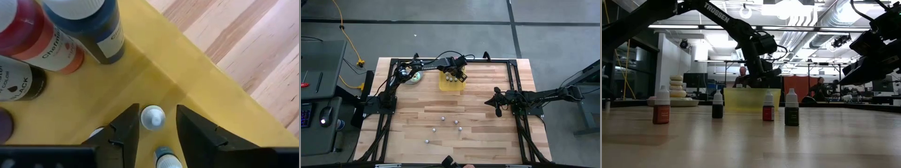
the yellow tray near <205, 72> approach depth from the jaw tips	0.06 metres
the yellow tray near <205, 72> lateral displacement from the gripper axis	right by 0.05 metres
range to the upright bottle near <153, 117> from gripper tips	0.01 metres
